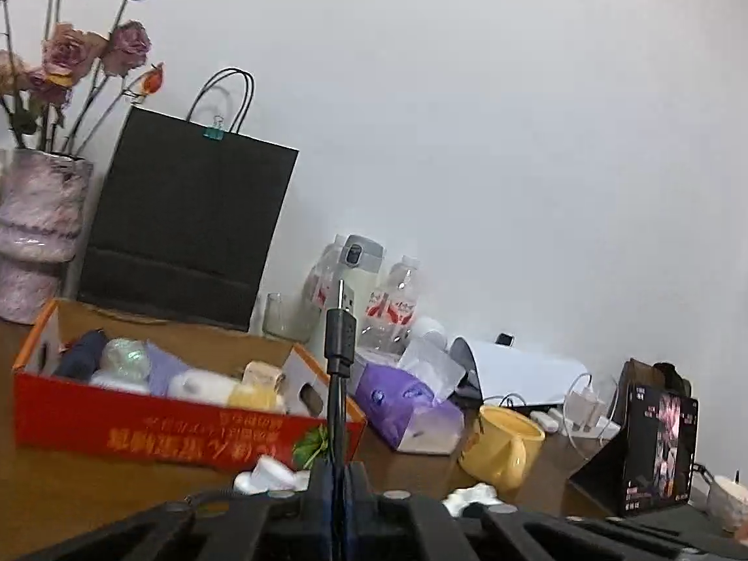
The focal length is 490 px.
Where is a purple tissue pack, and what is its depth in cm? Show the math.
Position in the image: (396, 403)
Endpoints: (386, 440), (426, 385)
Apparent size = √((426 - 386)² + (440 - 385)²) = 68 px
True size ≈ 8.3 cm
Depth = focal length × true size / apparent size = 490 × 8.3 / 68 = 59.8 cm
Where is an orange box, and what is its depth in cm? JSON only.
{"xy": [66, 414], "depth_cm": 34.6}
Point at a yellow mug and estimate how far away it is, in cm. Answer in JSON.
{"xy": [501, 450], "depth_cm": 54.5}
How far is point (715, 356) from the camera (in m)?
1.367
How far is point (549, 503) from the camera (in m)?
0.558
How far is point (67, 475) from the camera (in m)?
0.333
